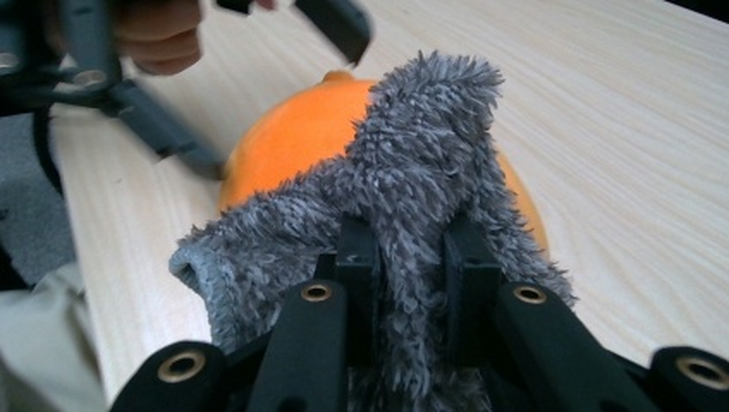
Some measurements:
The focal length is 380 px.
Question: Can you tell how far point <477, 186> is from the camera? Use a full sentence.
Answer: The estimated depth of point <477, 186> from the camera is 9.0 cm.

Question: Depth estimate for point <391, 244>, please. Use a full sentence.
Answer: The camera is separated from point <391, 244> by 8.0 cm.

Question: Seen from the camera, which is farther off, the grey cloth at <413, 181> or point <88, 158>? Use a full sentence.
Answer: Of the grey cloth at <413, 181> and point <88, 158>, the one with the larger depth is point <88, 158>.

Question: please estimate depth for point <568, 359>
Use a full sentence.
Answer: From the lens, point <568, 359> is about 5.2 cm away.

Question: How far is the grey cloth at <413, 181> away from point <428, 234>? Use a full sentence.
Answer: Measured point to point, the grey cloth at <413, 181> and point <428, 234> are 1.2 cm apart.

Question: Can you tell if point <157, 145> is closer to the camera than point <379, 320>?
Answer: nope

